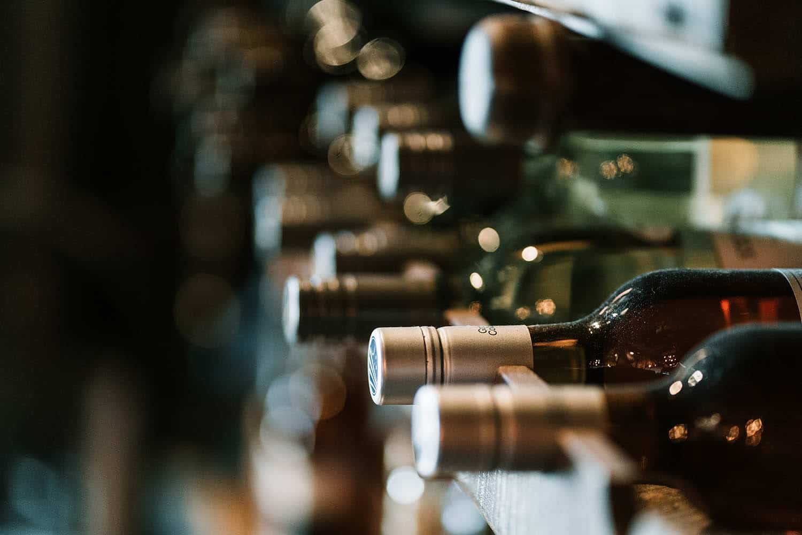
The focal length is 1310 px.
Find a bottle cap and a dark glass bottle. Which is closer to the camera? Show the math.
Bottle cap: pixel (497, 425), depth ≈ 40.0 cm
Dark glass bottle: pixel (418, 286), depth ≈ 60.1 cm
Depths: 40.0 < 60.1
Closer: bottle cap
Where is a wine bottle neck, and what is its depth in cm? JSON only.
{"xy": [561, 351], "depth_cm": 49.7}
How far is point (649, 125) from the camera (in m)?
0.643
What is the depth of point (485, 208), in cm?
80.5
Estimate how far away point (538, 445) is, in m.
0.393
